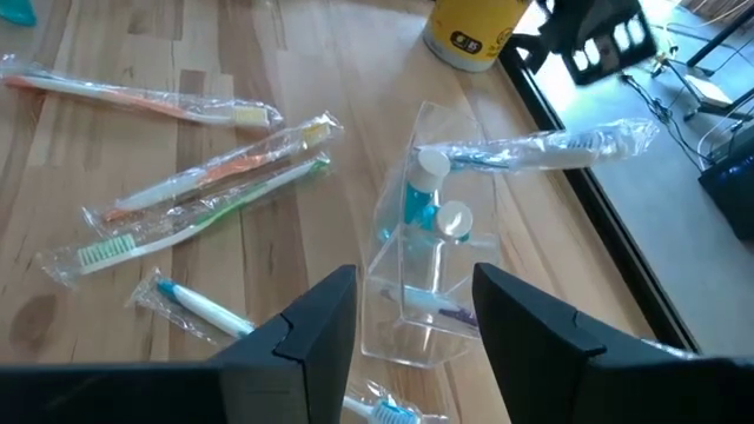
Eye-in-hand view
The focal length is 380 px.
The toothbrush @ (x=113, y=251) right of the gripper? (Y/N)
N
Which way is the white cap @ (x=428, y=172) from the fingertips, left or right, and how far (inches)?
right: 0.6 inches
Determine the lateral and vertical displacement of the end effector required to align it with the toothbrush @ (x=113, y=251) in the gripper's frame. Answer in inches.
left: 6.9 inches and down: 1.9 inches
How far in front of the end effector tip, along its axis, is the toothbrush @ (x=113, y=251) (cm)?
11.0 centimetres
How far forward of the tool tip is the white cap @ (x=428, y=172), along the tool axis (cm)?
12.7 centimetres
